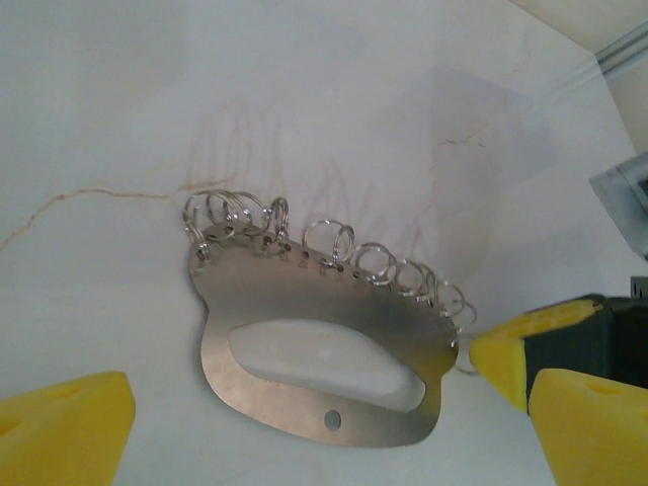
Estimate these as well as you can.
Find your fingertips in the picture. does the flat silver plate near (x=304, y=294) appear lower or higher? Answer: Higher
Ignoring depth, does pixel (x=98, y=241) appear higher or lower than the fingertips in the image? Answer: Higher
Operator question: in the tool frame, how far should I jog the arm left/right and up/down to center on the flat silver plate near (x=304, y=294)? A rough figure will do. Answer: Left: 1 centimeter, down: 3 centimeters
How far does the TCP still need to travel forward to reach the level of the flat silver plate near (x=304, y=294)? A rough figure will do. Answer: Approximately 9 centimeters
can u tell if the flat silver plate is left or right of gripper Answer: Left
